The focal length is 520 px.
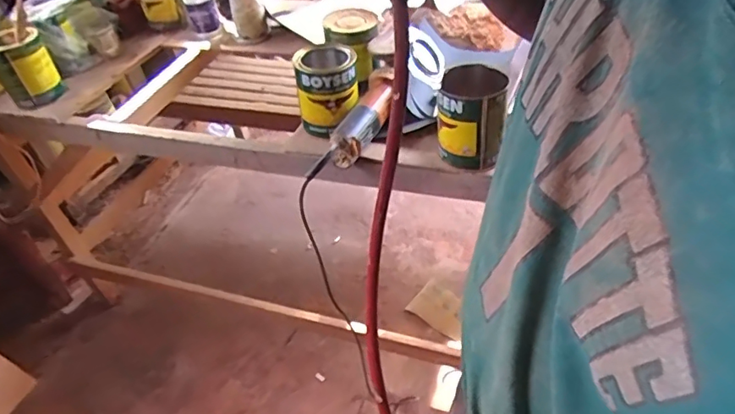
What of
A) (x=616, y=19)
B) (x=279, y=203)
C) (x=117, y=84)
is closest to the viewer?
(x=616, y=19)

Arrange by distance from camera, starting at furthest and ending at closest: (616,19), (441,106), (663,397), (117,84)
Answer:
(117,84) → (441,106) → (616,19) → (663,397)

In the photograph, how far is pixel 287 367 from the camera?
4.916ft

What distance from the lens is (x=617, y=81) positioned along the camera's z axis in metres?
0.231

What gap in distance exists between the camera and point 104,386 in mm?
1508

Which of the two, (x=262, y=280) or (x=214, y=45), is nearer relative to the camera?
(x=214, y=45)

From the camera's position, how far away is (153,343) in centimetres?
160.9

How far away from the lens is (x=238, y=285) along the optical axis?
66.36 inches

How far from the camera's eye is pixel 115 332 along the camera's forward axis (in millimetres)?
1607

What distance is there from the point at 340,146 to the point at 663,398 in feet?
2.268

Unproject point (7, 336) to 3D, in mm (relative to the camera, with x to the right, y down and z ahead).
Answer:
(-1062, 382, 1558)

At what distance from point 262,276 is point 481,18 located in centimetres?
171.5

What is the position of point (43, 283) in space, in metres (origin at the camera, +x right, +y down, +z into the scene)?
(-0.988, 0.232, 1.613)

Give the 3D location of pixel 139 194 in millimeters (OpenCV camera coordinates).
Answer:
(-873, -48, 2023)

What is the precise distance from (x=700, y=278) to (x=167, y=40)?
4.653ft

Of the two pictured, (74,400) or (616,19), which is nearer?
(616,19)

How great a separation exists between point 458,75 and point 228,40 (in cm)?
73.4

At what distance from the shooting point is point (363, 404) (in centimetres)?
139.0

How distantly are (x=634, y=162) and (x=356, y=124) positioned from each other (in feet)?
2.304

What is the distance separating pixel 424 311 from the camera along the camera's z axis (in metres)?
1.607

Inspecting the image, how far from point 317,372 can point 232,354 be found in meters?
0.262

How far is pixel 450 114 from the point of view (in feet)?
2.542
